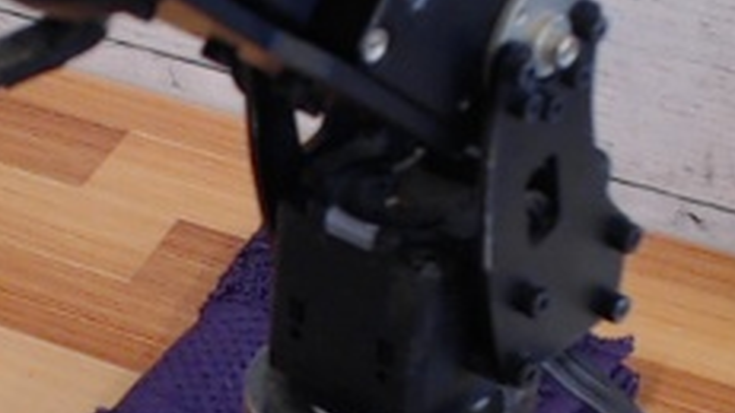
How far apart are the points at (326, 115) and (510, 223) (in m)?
0.044
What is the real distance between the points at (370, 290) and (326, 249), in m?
0.009
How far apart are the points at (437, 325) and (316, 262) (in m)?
0.020
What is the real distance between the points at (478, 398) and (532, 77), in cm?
6.1
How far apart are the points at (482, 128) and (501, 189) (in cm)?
0.9
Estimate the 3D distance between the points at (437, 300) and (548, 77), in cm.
3.5
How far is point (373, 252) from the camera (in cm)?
26.8
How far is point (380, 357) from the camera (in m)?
0.276
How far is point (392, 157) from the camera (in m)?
0.284
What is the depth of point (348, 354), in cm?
28.0
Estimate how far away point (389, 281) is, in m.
0.268
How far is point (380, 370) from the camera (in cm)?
27.7
